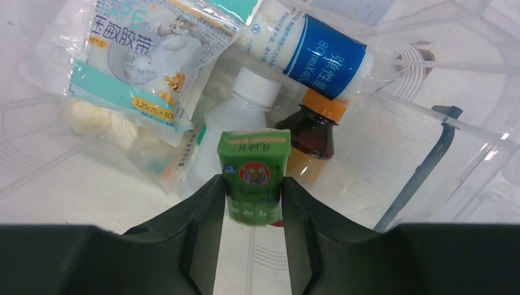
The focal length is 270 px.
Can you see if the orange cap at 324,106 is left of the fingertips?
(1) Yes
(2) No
2

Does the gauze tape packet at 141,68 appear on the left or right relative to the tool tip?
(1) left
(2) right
1

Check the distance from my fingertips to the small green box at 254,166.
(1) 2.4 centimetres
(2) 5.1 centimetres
1

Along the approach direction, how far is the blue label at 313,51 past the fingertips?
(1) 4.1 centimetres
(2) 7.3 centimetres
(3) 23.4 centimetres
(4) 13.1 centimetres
1

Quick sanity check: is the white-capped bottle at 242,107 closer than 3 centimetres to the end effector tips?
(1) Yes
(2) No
2

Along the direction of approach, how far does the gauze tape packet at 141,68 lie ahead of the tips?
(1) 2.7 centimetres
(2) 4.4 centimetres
1

